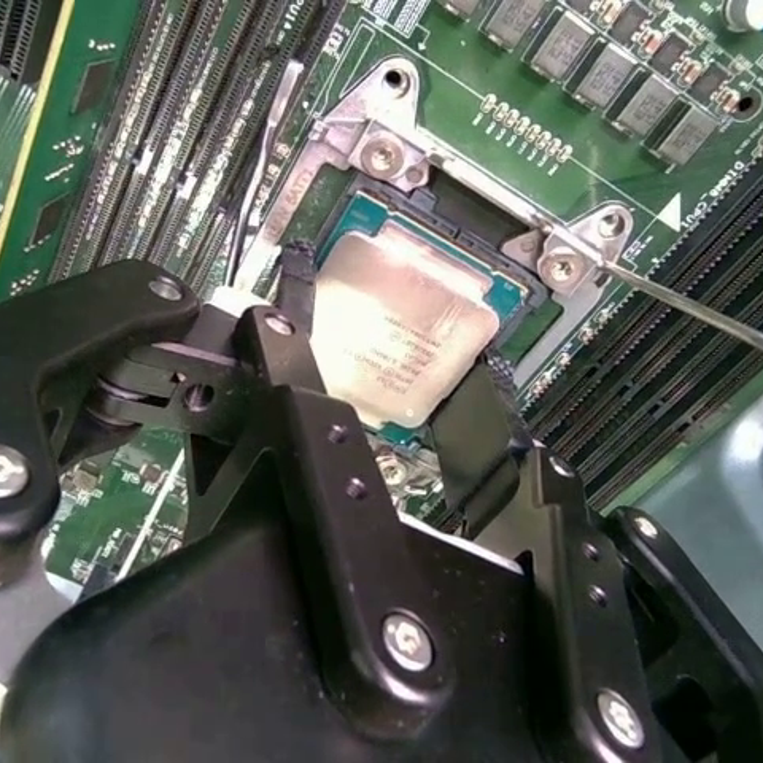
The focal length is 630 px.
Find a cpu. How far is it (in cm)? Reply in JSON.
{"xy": [398, 337], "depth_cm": 14.4}
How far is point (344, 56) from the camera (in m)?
0.123
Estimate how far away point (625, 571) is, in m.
0.106
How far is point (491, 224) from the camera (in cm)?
13.8
